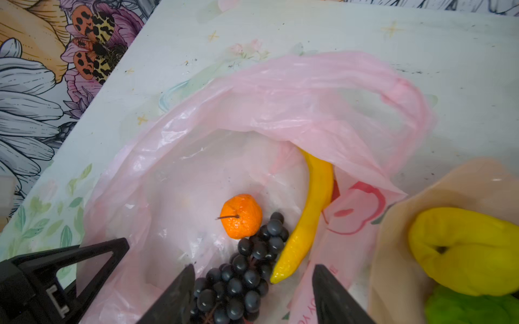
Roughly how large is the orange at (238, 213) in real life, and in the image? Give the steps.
Actual span ≈ 5.0 cm
Edges: (230, 199), (252, 235)
Span in the image = √((252 - 230)² + (235 - 199)²) = 42 px
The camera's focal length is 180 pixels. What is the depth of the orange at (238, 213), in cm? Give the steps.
Depth = focal length · actual span / span in the image = 180 · 5.0 / 42 = 21.4 cm
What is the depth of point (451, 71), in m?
0.262
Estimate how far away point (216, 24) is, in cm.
38.9
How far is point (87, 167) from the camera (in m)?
0.341
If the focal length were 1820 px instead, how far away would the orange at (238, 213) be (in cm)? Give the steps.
Depth = focal length · actual span / span in the image = 1820 · 5.0 / 42 = 216.7 cm
